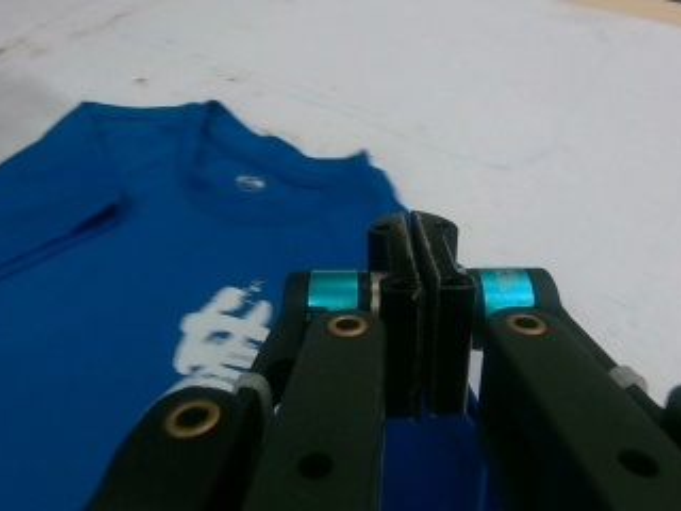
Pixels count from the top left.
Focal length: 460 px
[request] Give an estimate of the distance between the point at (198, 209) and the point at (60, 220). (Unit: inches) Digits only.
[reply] 3.2
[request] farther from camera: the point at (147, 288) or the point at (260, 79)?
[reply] point at (260, 79)
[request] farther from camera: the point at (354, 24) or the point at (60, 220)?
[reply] point at (354, 24)
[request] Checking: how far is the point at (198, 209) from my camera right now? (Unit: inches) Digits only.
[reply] 10.5
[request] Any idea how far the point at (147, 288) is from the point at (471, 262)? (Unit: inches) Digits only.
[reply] 6.4
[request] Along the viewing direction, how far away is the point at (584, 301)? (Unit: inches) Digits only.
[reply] 8.1
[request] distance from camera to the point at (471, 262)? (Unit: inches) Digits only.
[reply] 8.8
